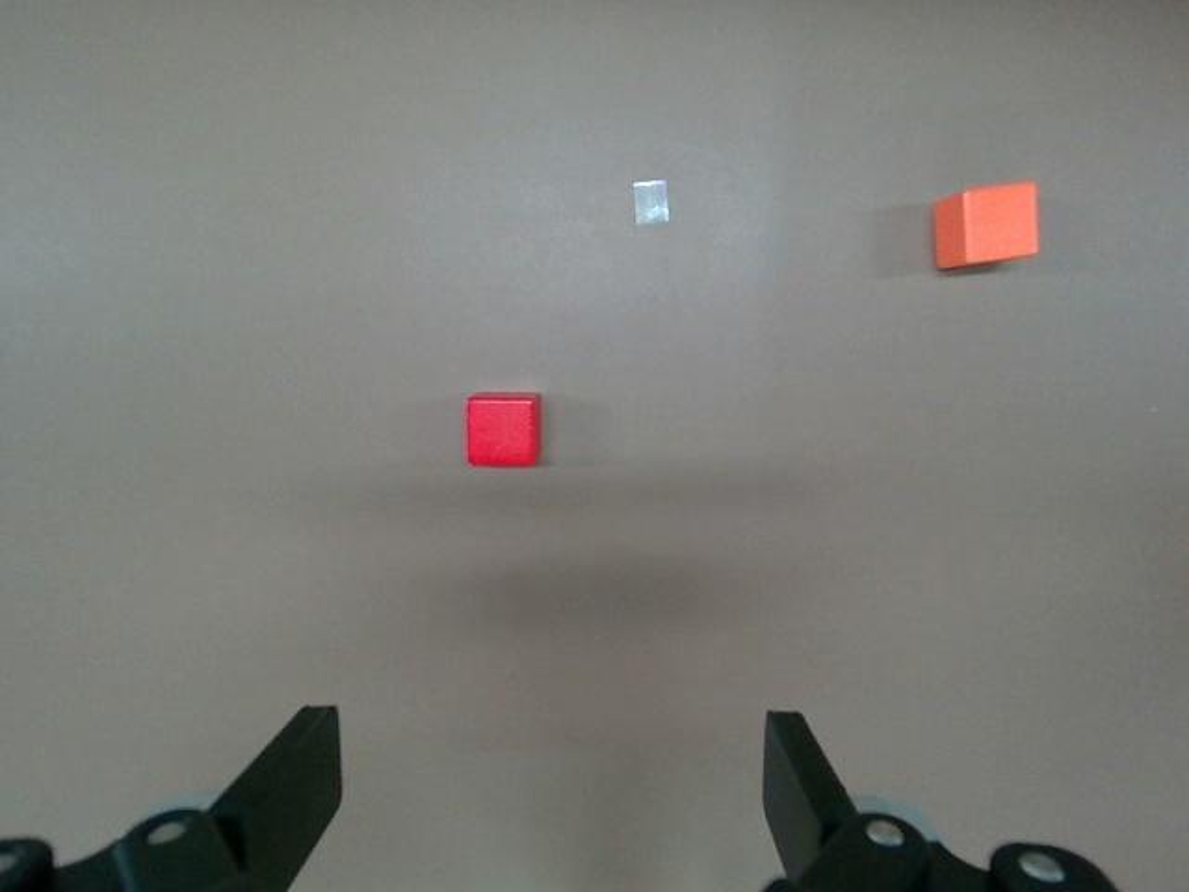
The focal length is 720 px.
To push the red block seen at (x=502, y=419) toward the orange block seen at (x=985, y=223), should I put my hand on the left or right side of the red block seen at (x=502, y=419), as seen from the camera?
left
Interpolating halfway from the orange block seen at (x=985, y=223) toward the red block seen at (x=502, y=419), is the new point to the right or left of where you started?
left
